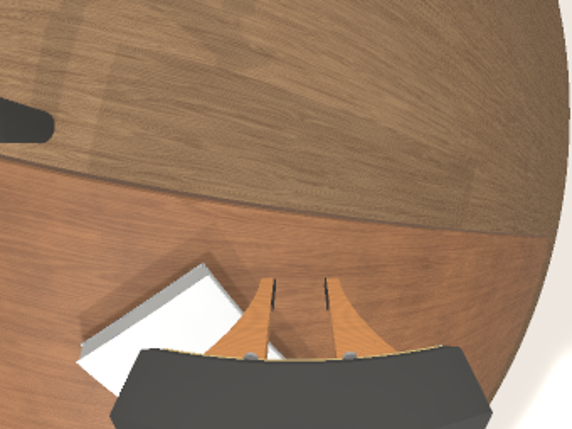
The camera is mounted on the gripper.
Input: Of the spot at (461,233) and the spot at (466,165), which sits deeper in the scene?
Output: Farther: the spot at (466,165)
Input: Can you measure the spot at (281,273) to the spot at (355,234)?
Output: Around 0.089 m, point to point.
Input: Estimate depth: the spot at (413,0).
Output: The depth is 1.017 m.
